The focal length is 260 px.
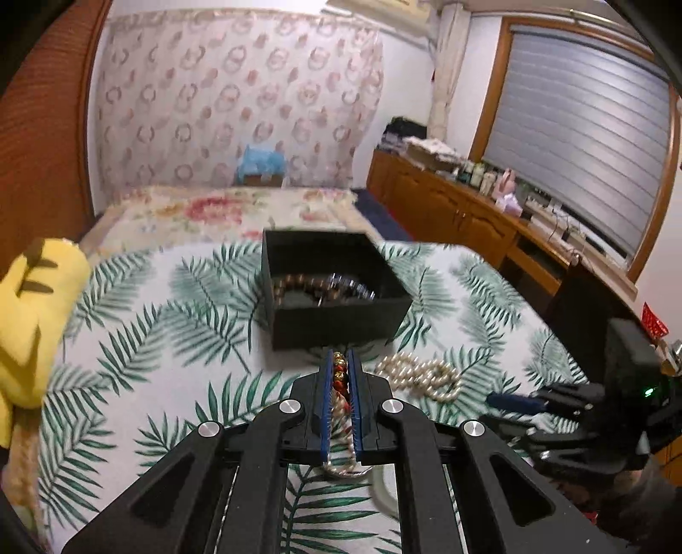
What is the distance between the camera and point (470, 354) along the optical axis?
276mm

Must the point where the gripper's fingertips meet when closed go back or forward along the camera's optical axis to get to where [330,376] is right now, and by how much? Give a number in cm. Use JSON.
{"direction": "back", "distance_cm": 3.1}

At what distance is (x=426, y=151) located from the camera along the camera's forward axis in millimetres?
1574

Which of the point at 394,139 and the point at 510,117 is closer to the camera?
the point at 510,117

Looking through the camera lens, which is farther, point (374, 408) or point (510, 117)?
point (510, 117)

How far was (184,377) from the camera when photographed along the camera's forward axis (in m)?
0.184

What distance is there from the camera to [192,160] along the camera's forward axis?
1.594 meters

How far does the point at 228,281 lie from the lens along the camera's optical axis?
28.7 centimetres

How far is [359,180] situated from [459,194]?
3.625 ft

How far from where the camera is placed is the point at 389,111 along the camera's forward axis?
6.303 feet

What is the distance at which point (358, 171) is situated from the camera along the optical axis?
2231 millimetres

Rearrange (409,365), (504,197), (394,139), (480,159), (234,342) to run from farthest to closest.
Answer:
(394,139) → (480,159) → (504,197) → (409,365) → (234,342)

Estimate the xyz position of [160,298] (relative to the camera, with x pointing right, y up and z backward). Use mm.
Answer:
(-200, -9, -241)

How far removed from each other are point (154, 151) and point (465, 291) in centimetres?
215.4

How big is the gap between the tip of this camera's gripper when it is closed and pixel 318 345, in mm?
114

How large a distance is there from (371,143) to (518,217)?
1.449m

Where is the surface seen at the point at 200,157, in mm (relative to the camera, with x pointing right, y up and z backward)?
(-1074, 1017, -1605)

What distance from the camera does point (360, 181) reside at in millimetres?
2298

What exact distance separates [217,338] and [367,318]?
0.141 m

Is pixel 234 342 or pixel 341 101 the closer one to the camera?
pixel 234 342

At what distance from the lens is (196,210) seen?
1004 mm

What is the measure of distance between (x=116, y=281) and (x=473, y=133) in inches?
89.83

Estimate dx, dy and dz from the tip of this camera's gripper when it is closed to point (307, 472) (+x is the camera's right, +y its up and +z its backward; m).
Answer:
(-0.023, -0.093, -0.021)

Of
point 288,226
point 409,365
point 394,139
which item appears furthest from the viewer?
point 394,139

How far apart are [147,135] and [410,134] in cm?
210.1

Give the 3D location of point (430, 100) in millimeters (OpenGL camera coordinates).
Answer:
(838, 1779, -1885)

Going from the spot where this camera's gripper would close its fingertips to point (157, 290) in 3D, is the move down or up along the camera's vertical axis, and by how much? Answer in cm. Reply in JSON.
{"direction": "up", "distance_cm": 3.5}
